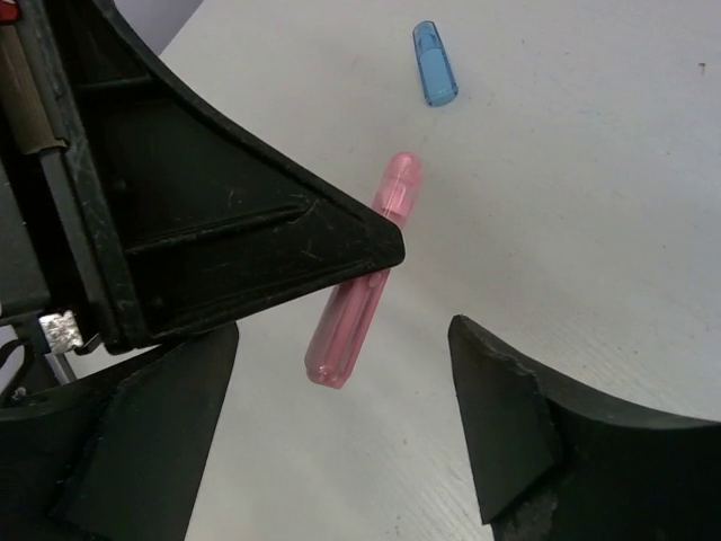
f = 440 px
pixel [320, 17] z distance from camera (millimeters): 448
camera-nearest of pixel [303, 330] and pixel [126, 481]: pixel [126, 481]
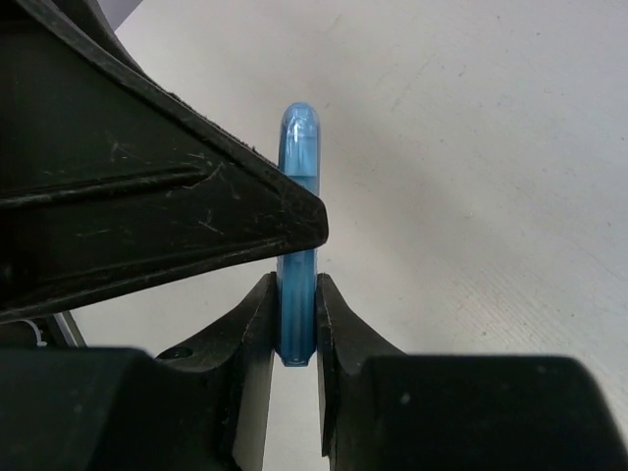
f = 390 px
pixel [303, 204] z distance from camera (millimeters): 105
camera-nearest of pixel [451, 35] and pixel [492, 231]: pixel [492, 231]
